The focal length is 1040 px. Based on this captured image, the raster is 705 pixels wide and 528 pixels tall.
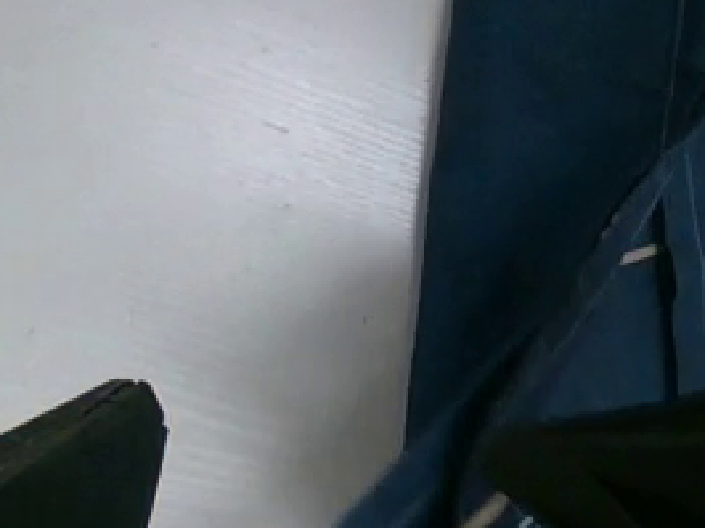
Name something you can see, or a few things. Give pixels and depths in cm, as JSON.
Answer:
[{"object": "placemat", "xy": [634, 144], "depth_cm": 44.3}]

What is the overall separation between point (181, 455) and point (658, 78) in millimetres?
256

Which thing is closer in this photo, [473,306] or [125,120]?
[125,120]

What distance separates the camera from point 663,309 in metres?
0.451

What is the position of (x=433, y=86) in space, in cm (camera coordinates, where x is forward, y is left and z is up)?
(42.2, -3.4, 7.2)

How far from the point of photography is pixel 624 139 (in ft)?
1.451

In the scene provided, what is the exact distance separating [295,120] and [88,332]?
10.9cm

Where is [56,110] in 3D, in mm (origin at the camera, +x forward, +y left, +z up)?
(383, 102, 54)

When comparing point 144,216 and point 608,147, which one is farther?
point 608,147

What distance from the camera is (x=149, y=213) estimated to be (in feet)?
1.285

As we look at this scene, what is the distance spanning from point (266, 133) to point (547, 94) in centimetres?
11.9

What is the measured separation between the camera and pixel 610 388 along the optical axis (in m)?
0.443

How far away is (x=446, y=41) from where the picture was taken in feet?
1.390

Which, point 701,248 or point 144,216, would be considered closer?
point 144,216

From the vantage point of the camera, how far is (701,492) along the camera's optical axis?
0.265 meters

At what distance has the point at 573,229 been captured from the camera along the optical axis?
1.426 ft

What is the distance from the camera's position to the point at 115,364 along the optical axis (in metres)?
0.388

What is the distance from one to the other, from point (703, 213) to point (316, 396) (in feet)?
0.638
